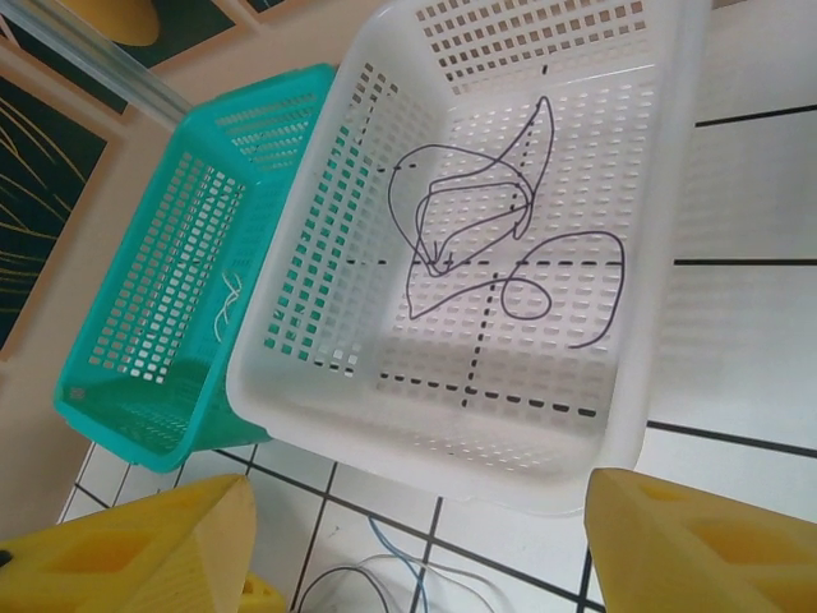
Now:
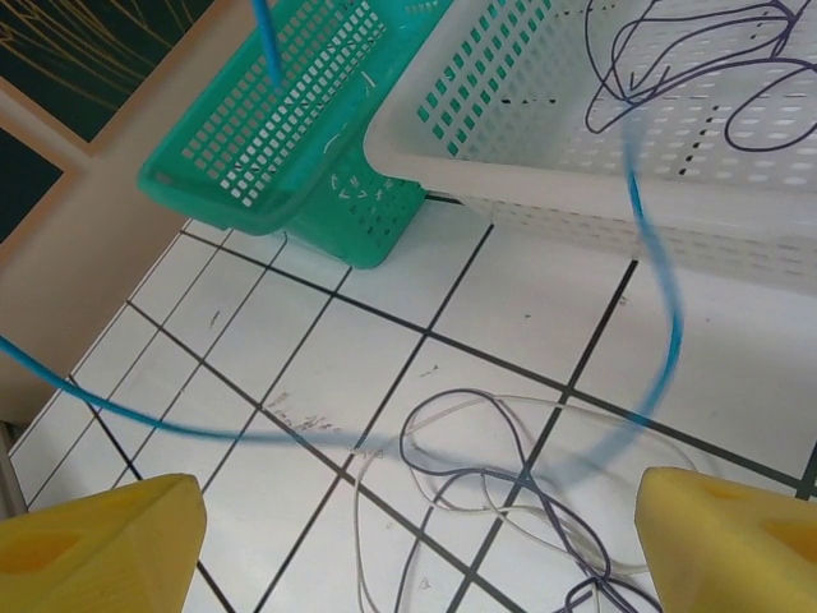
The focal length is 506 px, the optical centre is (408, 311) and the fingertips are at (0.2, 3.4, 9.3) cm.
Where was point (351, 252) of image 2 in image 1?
[252, 437]
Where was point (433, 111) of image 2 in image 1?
[277, 336]
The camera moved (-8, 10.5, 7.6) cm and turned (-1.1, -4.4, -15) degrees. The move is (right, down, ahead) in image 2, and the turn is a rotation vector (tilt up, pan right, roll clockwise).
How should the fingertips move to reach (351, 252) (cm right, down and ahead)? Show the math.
In image 1: (252, 437)
Lens distortion: small
With the camera's turn undone = (252, 437) rotated by (1.1, 4.4, 15) degrees = (269, 386)
Parallax in y = 386 - 252 = 134 px
Pixels from centre = 386 - 311 = 75 px
Depth = (focal length · move down - pixels from centre · move ahead) / parallax = (506 · 10.5 - 75 · 7.6) / 134 = (5313 - 570) / 134 = 4743 / 134 = 35.4 cm
Right of the camera = (x - centre x) · depth / focal length = (351 - 408) · 35.4 / 506 = -4.0 cm
Down from the camera = (y - centre y) · depth / focal length = (252 - 311) · 35.4 / 506 = -4.1 cm
Offset = (right, down, depth) - fingertips = (-4.0, -4.1, 35.4) - (0.2, 3.4, 9.3) = (-4.2, -7.5, 26.1) cm
Between the fingers? no
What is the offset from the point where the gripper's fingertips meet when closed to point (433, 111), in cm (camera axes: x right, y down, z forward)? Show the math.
In image 1: (277, 336)
Lens distortion: small
With the camera's turn undone = (277, 336) rotated by (1.1, 4.4, 15) degrees = (317, 297)
Parallax in y = 297 - 111 = 186 px
Pixels from centre = 297 - 311 = -14 px
Depth = (focal length · move down - pixels from centre · move ahead) / parallax = (506 · 10.5 - (-14) · 7.6) / 186 = (5313 - (-106.4)) / 186 = 5419.4 / 186 = 29.1 cm
Right of the camera = (x - centre x) · depth / focal length = (433 - 408) · 29.1 / 506 = 1.4 cm
Down from the camera = (y - centre y) · depth / focal length = (111 - 311) · 29.1 / 506 = -11.5 cm
Offset = (right, down, depth) - fingertips = (1.4, -11.5, 29.1) - (0.2, 3.4, 9.3) = (1.2, -14.9, 19.8) cm
Between the fingers? no
